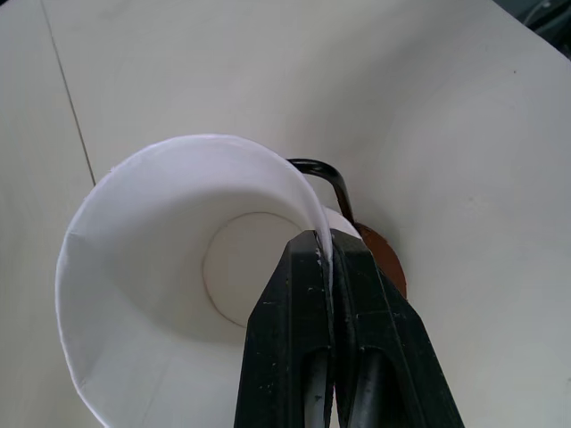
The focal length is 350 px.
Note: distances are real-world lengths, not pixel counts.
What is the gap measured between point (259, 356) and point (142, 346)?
0.210ft

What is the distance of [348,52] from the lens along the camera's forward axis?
30.1 centimetres

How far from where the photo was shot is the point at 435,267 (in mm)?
230

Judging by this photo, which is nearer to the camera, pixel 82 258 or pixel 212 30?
pixel 82 258

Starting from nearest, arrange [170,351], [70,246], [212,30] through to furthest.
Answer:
[70,246] < [170,351] < [212,30]

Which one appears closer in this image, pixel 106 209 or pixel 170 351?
pixel 106 209

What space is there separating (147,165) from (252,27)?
30.2cm

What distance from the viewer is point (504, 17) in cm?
27.4

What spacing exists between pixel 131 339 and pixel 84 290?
0.073 ft

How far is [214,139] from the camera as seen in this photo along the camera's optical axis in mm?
87

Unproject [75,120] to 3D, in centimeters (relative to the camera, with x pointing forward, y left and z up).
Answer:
(37.1, 22.3, 10.1)

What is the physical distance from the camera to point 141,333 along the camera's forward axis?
0.357ft

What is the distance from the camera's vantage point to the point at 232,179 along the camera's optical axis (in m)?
0.105

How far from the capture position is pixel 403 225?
9.59 inches

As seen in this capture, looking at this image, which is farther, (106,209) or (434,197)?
(434,197)

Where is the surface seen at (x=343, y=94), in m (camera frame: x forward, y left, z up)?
(0.289, -0.047, 0.099)

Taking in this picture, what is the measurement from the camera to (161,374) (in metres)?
0.105

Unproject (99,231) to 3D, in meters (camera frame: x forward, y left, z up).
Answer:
(0.092, 0.049, -0.004)

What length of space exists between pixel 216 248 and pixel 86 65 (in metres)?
0.361

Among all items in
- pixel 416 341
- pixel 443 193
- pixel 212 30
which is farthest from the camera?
pixel 212 30

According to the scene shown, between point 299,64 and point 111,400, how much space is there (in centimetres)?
29.3

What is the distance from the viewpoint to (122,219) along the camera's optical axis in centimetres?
9.5
